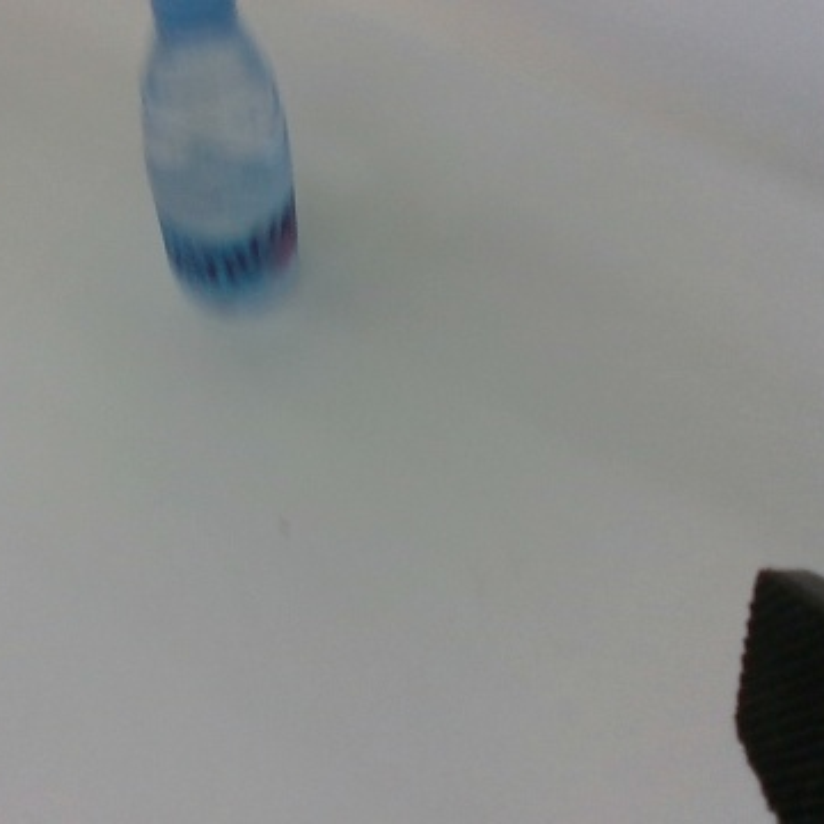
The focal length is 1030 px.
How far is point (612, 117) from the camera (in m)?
0.60
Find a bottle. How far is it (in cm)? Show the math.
Location: (216, 136)
Edge pixels: (148, 158), (287, 144)
Size in pixels = sqrt((287 - 148)^2 + (158 - 144)^2) = 140 px
Actual size ≈ 6.2 cm
Distance from the camera = focal length * actual size / size in pixels = 1030 * 6.2 / 140 = 45.6 cm
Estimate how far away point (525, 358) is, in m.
0.50
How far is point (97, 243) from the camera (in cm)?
54.7
